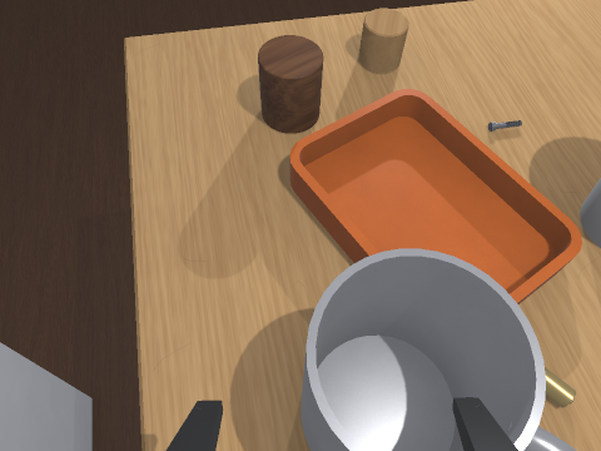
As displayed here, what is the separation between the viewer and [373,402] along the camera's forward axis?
223mm

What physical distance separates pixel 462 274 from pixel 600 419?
0.418ft

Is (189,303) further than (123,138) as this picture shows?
No

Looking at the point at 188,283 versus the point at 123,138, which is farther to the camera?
the point at 123,138

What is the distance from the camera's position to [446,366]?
0.729 feet

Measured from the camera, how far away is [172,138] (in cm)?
31.1

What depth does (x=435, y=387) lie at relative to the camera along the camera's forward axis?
0.745 feet

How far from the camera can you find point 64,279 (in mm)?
1286

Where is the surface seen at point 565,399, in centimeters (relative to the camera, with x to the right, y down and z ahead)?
(12.4, 8.1, 22.0)

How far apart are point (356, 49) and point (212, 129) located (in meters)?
0.132

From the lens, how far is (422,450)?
0.697 feet

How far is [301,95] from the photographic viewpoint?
0.288 m

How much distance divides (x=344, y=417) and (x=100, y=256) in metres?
1.243

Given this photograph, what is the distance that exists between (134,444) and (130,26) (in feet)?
4.889

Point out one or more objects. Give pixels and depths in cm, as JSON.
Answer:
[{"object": "mug", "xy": [418, 357], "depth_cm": 23.4}, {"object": "cylinder", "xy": [291, 83], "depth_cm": 27.9}, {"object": "tray", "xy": [430, 193], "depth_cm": 28.9}, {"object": "bolt", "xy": [505, 124], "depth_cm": 31.8}]

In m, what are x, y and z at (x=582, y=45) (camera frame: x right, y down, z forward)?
(0.224, -0.143, 0.371)

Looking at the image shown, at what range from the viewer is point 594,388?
232 mm
